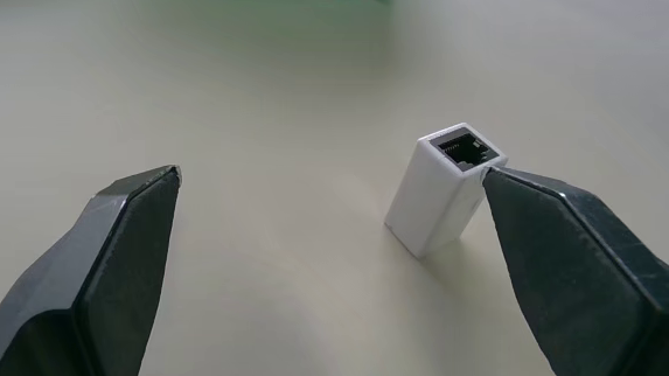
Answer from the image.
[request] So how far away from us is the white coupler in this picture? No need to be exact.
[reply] Roughly 120 millimeters
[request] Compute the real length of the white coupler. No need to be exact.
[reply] Roughly 40 millimeters
